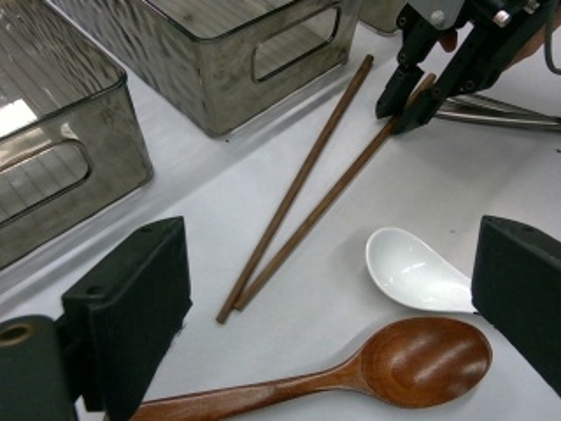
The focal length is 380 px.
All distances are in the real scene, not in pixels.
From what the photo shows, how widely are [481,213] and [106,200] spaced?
0.24m

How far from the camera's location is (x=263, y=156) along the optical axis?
0.859 feet

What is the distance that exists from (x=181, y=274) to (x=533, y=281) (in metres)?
0.08

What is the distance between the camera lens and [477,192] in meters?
0.26

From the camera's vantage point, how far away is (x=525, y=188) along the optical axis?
25.9 cm

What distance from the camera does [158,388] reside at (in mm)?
182

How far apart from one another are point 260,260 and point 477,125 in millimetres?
205

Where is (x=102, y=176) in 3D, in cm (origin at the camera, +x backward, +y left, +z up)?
(-21.2, 9.6, 1.9)

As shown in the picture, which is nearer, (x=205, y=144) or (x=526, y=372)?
(x=526, y=372)

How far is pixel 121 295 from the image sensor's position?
0.222ft

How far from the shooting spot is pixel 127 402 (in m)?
0.07

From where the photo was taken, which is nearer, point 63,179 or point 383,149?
point 63,179

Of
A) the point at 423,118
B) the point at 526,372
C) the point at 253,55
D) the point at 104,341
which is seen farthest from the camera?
the point at 423,118

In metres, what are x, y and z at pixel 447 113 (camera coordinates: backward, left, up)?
(-0.290, -0.131, 0.076)

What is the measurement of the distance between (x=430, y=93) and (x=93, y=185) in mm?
215

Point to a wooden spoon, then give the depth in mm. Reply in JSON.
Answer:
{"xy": [419, 360], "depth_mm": 181}

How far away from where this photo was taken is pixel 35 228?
0.670 feet

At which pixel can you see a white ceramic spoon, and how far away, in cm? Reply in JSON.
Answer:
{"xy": [412, 271], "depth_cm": 20.7}

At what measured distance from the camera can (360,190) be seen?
0.25m
